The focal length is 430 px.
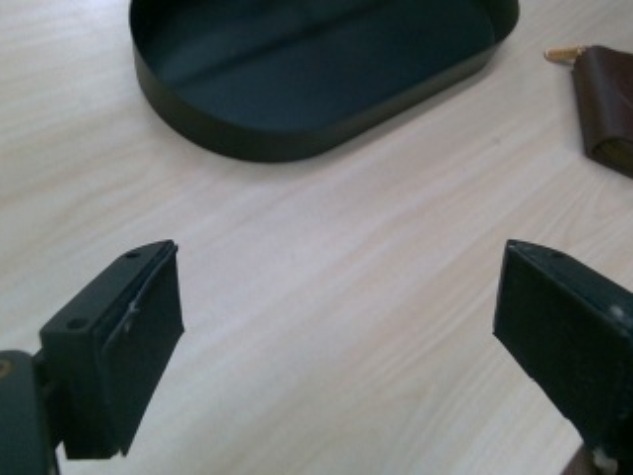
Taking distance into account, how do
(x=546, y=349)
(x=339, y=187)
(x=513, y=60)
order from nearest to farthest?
(x=546, y=349), (x=339, y=187), (x=513, y=60)

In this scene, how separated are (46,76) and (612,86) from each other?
37.3 cm

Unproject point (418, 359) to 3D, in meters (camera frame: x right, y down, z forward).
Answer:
(0.051, 0.061, 0.217)

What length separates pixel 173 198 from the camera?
0.720 ft

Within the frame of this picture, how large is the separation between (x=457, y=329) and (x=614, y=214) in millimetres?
157

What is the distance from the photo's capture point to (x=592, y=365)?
0.073 metres

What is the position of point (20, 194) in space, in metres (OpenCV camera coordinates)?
(-0.143, -0.021, 0.200)

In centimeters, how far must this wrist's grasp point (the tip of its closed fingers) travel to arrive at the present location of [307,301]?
10.4

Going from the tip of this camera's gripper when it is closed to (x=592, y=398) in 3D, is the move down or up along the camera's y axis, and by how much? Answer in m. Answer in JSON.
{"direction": "down", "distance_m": 0.019}

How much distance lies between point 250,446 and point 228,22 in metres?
0.255

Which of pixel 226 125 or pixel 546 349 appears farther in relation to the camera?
pixel 226 125

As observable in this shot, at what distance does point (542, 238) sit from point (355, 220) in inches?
4.83

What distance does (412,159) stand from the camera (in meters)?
0.273

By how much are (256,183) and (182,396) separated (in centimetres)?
11.5

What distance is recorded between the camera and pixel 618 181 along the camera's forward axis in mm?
313

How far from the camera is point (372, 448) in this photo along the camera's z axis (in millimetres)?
193

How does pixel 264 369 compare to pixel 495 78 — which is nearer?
pixel 264 369

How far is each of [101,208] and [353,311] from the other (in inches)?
5.34

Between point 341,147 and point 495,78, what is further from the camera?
point 495,78

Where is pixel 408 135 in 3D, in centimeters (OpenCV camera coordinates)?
(5.9, -6.6, 28.1)

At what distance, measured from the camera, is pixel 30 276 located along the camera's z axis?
0.186 m

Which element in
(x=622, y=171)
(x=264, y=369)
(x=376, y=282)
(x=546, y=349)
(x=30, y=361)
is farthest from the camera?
(x=622, y=171)

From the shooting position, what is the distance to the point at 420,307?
0.752ft

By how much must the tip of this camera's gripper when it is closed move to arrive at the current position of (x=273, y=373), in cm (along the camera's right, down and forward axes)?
(-2.4, 5.5, 8.2)

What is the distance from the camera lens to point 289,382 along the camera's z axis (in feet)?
0.643

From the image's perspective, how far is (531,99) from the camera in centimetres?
32.9

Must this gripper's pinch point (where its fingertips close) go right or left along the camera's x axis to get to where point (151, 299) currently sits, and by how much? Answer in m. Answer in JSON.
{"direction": "left", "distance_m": 0.036}
